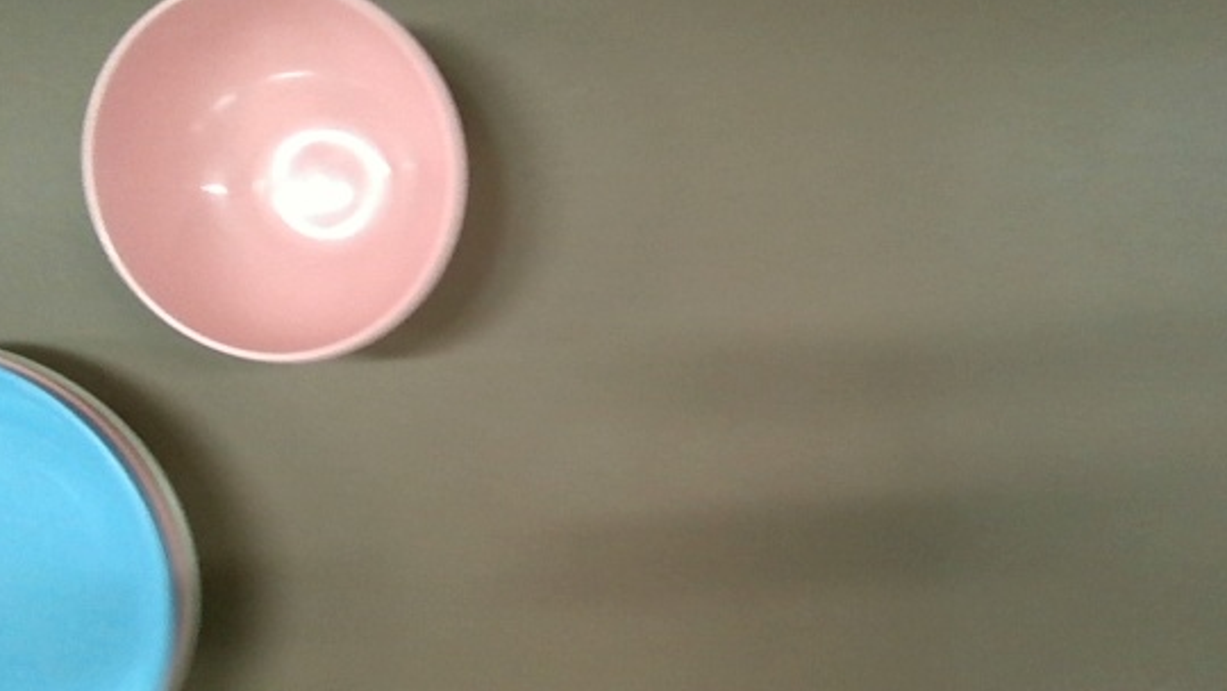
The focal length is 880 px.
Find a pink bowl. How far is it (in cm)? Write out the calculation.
Pixel: (278, 155)
Edges: (85, 167), (464, 167)
Size in the image = 464 - 85 = 379 px
Physical size ≈ 14.3 cm
Distance = focal length · physical size / size in the image = 880 · 14.3 / 379 = 33.2 cm
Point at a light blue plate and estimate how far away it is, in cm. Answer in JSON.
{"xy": [26, 558], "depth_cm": 37.8}
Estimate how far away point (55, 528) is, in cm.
37.6
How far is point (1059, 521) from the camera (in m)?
0.385
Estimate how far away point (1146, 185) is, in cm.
36.6
